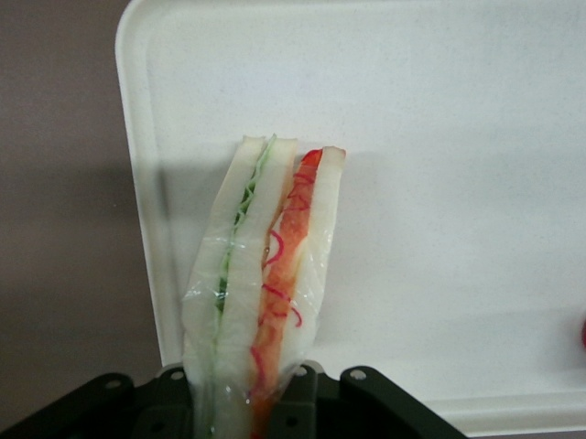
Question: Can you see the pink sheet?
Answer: No.

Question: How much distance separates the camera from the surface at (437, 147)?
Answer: 0.197 m.

